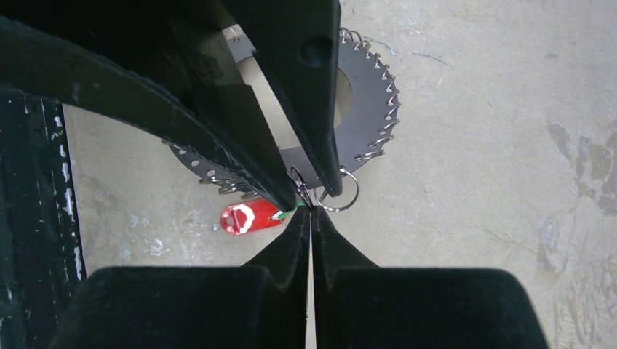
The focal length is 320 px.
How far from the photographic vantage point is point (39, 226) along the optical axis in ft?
0.72

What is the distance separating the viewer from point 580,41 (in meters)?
0.25

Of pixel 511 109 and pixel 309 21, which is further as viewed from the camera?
pixel 511 109

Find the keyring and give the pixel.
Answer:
(367, 94)

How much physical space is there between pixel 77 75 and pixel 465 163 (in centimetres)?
24.4

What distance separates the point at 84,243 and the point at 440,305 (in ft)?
0.87

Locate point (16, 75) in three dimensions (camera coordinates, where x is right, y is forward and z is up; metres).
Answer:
(-0.053, 0.056, 0.019)

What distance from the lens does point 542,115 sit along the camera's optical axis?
9.69 inches

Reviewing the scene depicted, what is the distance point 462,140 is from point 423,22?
0.10 meters

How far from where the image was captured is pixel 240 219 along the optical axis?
0.23 metres

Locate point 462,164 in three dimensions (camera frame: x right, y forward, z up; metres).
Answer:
(0.114, 0.243, 0.012)

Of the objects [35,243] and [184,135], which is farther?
[35,243]

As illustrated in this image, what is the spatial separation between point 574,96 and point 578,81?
1.2 centimetres

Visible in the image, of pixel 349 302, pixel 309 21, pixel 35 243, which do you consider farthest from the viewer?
pixel 35 243

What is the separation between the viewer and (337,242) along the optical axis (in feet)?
0.32

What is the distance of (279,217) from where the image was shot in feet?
0.75

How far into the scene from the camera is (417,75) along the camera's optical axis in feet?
0.78

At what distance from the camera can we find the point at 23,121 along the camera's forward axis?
216 mm
